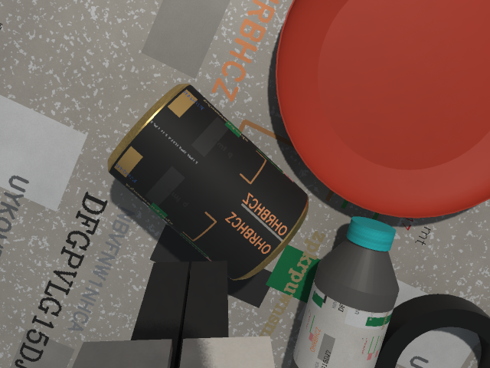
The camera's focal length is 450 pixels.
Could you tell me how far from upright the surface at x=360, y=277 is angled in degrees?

55

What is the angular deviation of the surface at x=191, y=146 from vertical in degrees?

67

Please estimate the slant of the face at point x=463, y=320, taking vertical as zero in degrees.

90

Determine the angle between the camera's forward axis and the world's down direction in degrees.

12

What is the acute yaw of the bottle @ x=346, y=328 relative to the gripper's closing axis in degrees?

77

